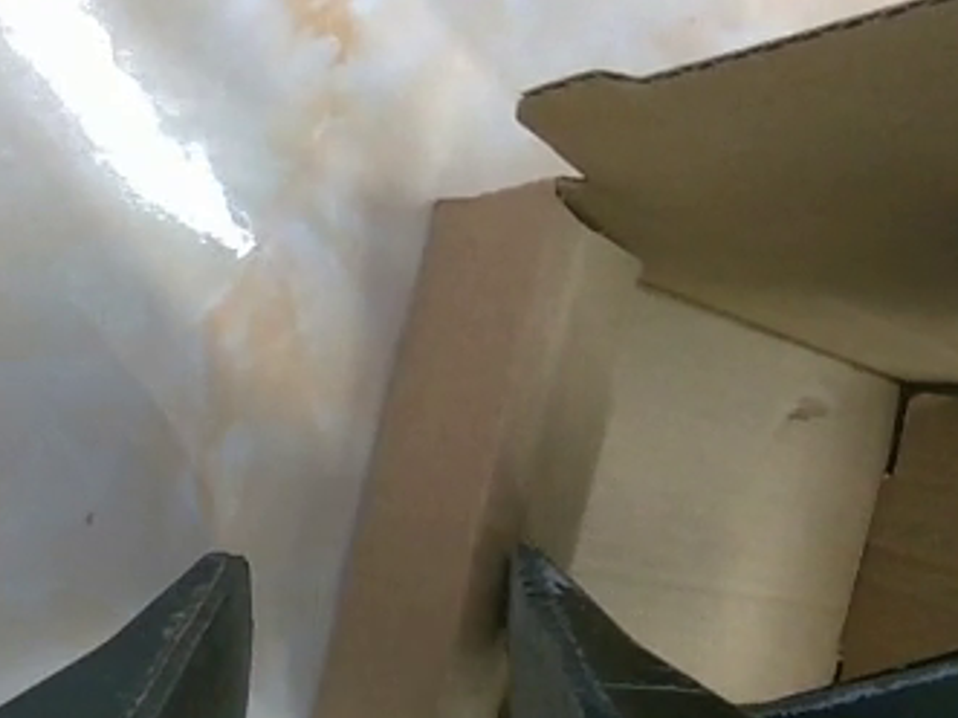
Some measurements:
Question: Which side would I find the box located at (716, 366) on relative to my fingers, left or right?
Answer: right

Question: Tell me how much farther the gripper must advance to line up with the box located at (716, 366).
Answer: 54 millimetres

